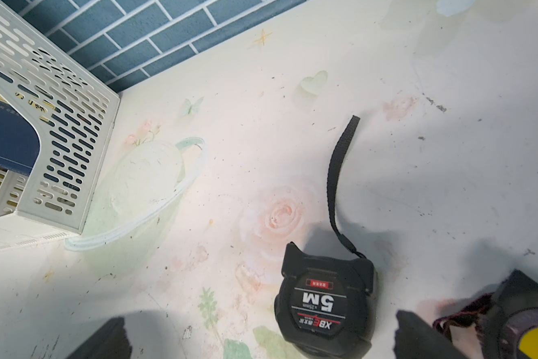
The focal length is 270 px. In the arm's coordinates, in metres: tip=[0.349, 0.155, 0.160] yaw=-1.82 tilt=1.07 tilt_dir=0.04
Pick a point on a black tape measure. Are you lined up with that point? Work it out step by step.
Black tape measure: at (324, 301)
Where the gripper would land if it went straight down: (333, 335)
Error right in the image ≈ -0.004 m
Error up in the image ≈ 0.020 m
Image right, in the arm's axes = (cos(yaw), sin(yaw)) = (cos(-1.82), sin(-1.82)) = (-0.247, -0.969)
Image up, in the arm's axes = (-sin(yaw), cos(yaw)) = (0.969, -0.247)
Move = error right × image right + error up × image up = -0.004 × (-0.247, -0.969) + 0.020 × (0.969, -0.247) = (0.020, -0.001) m
Target = tip + move = (0.349, 0.155) + (0.020, -0.001) = (0.369, 0.154) m
Distance to move = √(0.020² + (-0.001)²) = 0.02002 m
Lined up (within 0.02 m)? 0.02002 ≥ 0.02, so no
